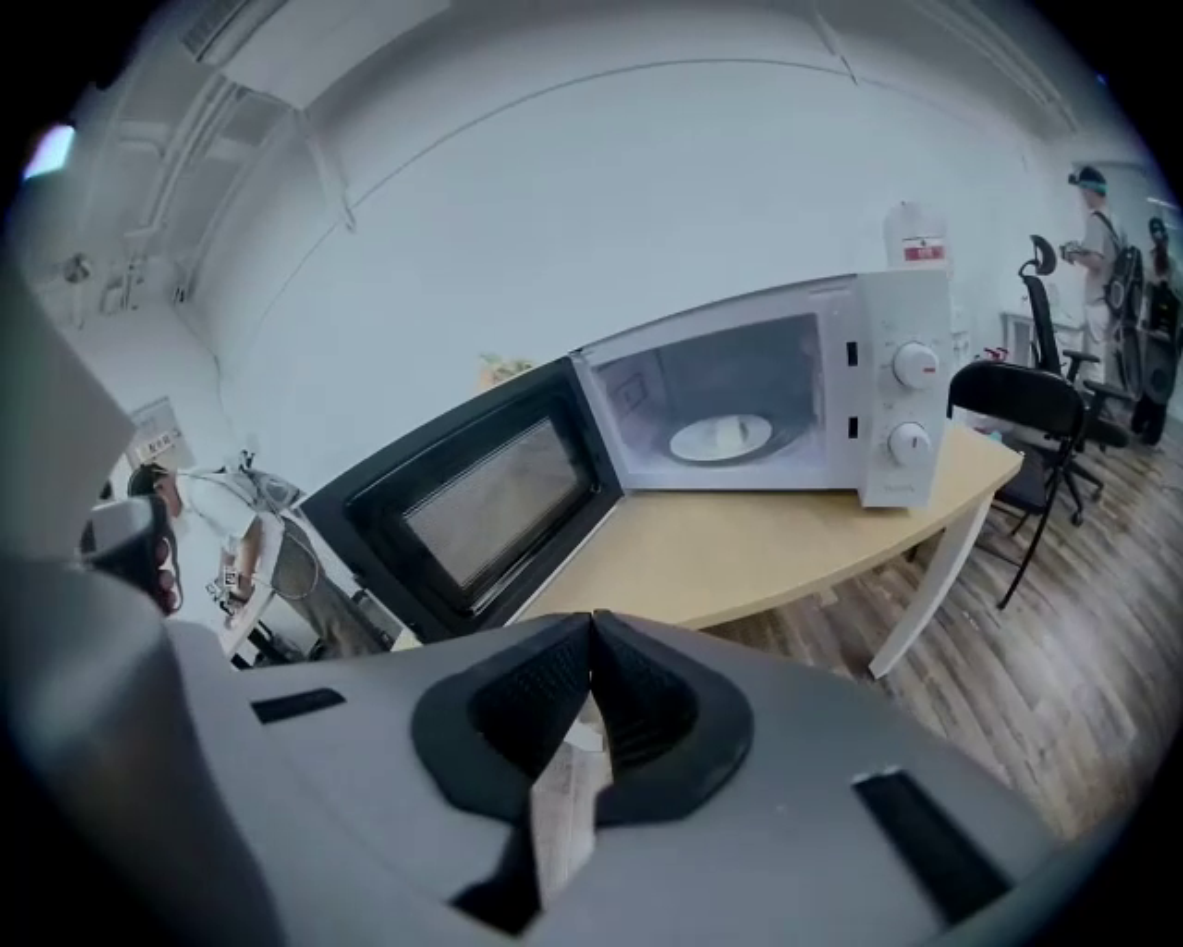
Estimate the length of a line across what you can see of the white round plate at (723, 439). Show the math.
True span ≈ 15.3 cm
Edges: (669, 448), (771, 429)
Apparent span = √((771 - 669)² + (448 - 429)²) = 104 px
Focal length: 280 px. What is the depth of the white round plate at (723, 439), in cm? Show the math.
Distance from the camera = focal length × true span / apparent span = 280 × 15.3 / 104 = 41.2 cm
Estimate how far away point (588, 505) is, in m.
0.40
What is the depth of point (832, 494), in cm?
28.5
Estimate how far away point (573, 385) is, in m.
0.37
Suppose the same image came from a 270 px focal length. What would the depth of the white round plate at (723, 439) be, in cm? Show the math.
Distance from the camera = focal length × true span / apparent span = 270 × 15.3 / 104 = 39.7 cm
